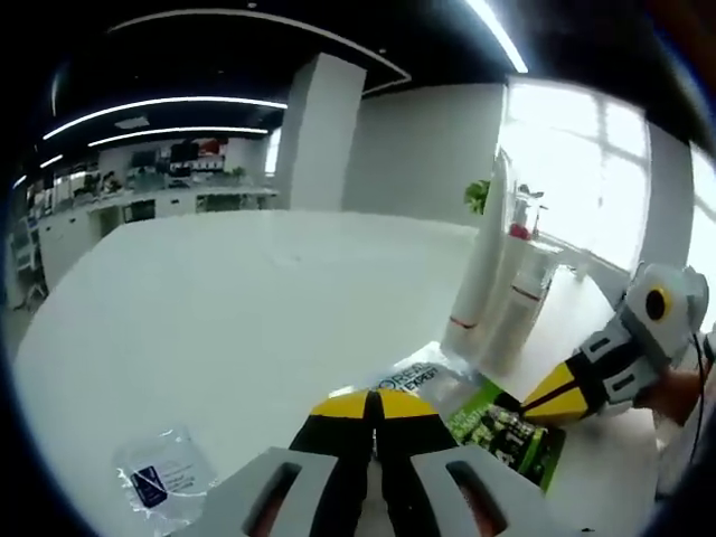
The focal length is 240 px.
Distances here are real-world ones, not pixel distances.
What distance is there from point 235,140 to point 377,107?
279.5 cm

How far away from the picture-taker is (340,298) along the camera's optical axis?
0.886ft

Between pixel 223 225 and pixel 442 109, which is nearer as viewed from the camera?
pixel 223 225

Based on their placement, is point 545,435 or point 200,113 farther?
point 200,113

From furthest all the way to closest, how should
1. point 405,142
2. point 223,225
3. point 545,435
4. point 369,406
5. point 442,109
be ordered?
point 405,142, point 442,109, point 223,225, point 545,435, point 369,406

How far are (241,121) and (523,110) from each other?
4542 millimetres

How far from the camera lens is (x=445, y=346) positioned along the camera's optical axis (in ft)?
0.695

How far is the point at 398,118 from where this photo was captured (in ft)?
8.516

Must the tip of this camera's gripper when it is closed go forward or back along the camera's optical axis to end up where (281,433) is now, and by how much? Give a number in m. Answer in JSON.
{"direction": "back", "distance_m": 0.019}

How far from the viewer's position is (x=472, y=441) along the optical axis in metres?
0.115

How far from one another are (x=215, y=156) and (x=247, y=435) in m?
4.977

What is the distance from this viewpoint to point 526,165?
69.28 inches

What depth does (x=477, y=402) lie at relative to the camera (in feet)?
0.488

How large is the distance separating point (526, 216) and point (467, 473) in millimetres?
237

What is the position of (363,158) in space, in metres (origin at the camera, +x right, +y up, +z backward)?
(-0.085, 1.786, -3.120)

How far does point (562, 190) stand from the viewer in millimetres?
1558

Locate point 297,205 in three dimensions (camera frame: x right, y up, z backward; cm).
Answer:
(-80.9, 85.9, -249.8)

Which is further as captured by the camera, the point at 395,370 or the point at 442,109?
the point at 442,109

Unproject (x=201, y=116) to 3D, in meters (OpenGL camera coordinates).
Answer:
(-3.086, 3.045, -2.753)

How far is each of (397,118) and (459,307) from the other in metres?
3.270

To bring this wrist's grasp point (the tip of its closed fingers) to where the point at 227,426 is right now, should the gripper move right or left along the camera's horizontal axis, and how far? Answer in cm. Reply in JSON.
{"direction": "left", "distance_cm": 7.6}

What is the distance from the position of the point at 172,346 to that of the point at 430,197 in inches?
108.35

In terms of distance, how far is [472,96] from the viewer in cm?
188.3

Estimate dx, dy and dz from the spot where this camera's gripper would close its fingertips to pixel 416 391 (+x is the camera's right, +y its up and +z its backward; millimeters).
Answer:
(37, -28, -31)

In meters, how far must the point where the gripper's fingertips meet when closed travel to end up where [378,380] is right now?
0.043

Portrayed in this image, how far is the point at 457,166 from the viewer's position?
2.241 meters

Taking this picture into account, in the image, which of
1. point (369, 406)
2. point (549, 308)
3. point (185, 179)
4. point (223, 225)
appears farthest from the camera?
point (185, 179)
